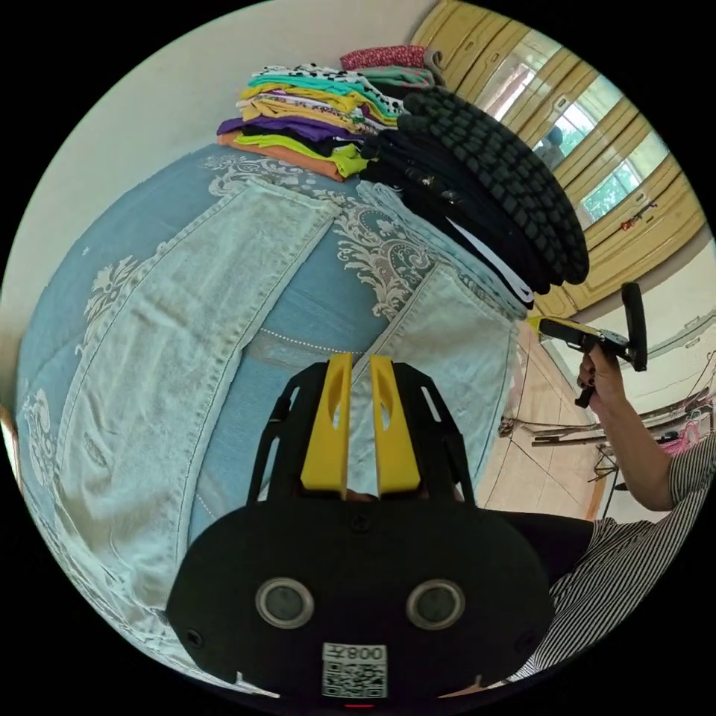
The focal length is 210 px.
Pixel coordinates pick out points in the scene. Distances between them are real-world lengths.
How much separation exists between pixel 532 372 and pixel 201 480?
7.216ft

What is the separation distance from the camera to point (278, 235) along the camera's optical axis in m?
0.354

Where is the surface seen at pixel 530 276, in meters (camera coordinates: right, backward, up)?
(0.413, -0.378, 0.212)

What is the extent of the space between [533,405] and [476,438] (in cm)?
171.8

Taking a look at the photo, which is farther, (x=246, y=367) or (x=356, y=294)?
(x=356, y=294)

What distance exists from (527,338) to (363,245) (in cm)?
195.8

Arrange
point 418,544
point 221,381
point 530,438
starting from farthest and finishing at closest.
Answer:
point 530,438
point 221,381
point 418,544

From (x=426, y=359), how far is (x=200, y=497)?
439 millimetres

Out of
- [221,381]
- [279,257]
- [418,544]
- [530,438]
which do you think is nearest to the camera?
[418,544]

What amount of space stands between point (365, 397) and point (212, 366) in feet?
0.780

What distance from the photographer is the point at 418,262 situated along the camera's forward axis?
1.425 feet

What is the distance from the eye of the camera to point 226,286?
0.305 metres

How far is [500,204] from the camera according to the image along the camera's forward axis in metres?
0.297

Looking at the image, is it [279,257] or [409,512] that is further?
[279,257]

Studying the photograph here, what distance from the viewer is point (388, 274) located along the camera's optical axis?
0.400 meters

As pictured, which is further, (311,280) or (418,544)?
(311,280)

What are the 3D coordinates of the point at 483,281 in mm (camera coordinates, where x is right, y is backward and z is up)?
(318, -460, 212)

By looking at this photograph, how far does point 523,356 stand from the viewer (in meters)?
1.505

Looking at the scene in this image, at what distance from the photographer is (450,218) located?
0.377 meters

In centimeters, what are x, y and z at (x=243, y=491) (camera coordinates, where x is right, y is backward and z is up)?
(-17.1, -24.5, -18.6)

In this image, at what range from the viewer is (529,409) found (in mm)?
1405

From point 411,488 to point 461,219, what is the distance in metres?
0.513

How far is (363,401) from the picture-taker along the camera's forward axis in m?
0.302
